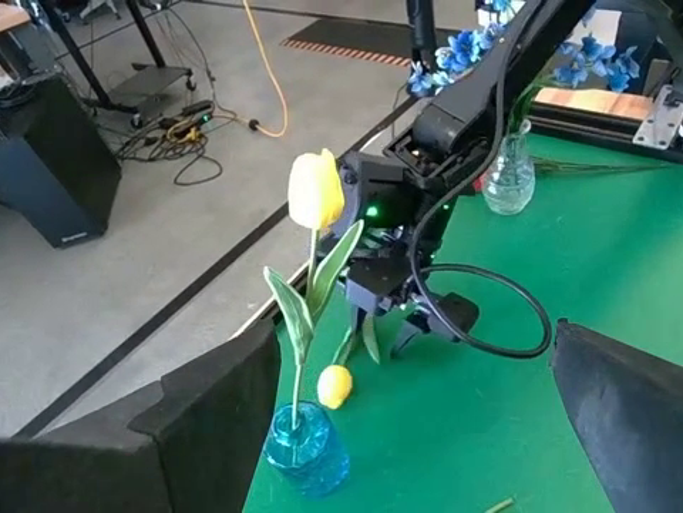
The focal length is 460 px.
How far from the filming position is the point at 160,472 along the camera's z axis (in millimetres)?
60

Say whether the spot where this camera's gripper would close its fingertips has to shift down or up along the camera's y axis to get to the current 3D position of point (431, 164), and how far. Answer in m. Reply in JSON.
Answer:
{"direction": "up", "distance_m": 0.103}

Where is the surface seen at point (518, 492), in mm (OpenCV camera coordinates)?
(164, 218, 410)

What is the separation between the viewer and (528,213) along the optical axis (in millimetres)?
655

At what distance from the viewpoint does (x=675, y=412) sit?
0.064 meters

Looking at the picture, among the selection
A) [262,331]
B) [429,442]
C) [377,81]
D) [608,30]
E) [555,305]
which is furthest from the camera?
[377,81]

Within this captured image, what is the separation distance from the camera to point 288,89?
3.179 m

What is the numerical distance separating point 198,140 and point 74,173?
0.797 m

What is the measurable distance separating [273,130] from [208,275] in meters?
1.146

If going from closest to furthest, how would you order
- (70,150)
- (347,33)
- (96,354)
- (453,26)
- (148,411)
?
(148,411) → (96,354) → (70,150) → (453,26) → (347,33)

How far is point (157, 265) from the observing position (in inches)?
84.84

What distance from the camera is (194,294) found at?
1981mm

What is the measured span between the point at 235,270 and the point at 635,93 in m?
1.599

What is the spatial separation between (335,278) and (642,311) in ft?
1.315

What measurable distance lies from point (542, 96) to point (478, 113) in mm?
549

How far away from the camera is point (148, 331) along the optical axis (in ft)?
6.194

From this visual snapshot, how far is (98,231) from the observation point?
2.367 m

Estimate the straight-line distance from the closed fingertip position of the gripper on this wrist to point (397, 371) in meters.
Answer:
0.435

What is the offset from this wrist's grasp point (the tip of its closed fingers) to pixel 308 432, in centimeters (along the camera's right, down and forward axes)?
(-4.7, 13.2, 29.1)

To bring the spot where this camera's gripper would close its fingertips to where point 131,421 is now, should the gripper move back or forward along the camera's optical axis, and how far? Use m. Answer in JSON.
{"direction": "back", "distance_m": 0.045}

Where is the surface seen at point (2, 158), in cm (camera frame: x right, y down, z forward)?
(-143.1, -41.2, 205.1)

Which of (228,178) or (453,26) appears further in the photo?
(453,26)

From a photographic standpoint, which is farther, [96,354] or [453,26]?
[453,26]

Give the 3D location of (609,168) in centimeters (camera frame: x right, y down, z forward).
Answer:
(41.3, -13.5, 67.8)

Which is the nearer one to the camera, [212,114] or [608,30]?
[608,30]

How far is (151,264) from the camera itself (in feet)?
7.094

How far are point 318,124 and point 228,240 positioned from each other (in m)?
0.988
